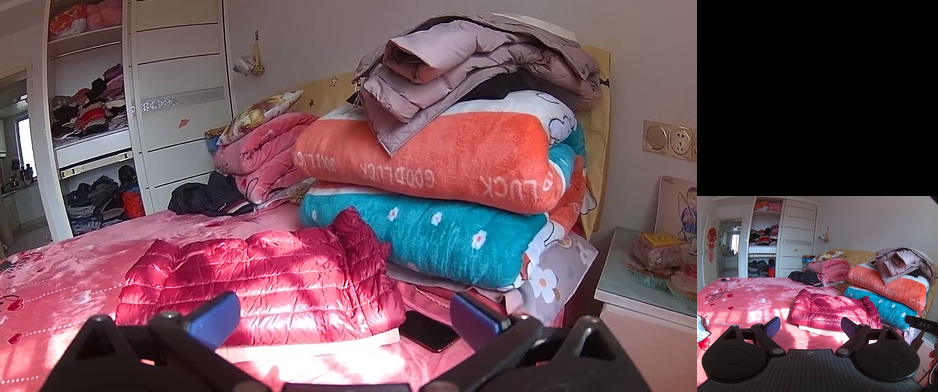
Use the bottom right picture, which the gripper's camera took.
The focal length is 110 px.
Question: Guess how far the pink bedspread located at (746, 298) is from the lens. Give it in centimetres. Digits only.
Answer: 81.4

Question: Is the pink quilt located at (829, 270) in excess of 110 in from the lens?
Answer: No.

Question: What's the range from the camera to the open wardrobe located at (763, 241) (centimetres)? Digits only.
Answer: 239.6

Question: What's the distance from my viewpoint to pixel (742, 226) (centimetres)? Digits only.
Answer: 225.8

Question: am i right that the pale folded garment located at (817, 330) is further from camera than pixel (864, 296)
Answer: No.

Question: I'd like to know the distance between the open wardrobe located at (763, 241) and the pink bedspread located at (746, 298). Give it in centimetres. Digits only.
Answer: 216.2

